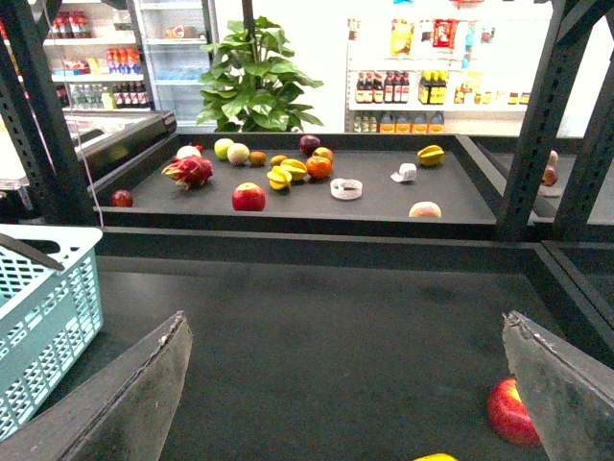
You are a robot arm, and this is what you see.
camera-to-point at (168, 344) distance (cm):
8.5
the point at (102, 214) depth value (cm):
96.0
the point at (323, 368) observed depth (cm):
62.7
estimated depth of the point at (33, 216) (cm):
94.4
